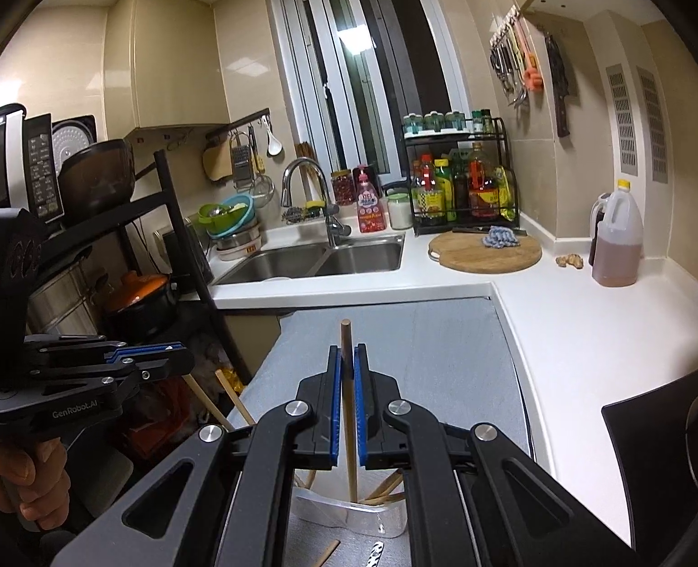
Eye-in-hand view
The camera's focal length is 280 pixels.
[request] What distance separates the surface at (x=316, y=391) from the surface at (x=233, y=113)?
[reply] approximately 55.8 in
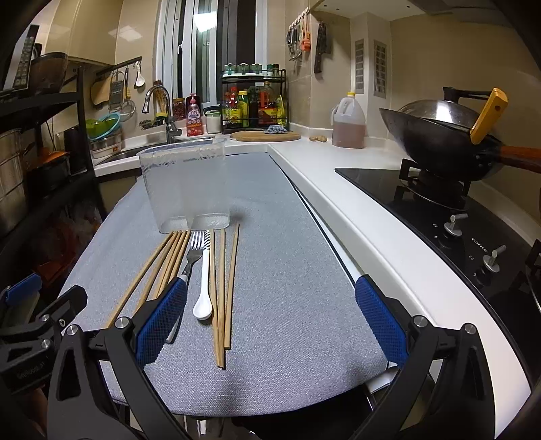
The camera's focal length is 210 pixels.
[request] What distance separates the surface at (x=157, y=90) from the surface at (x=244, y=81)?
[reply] approximately 21.6 in
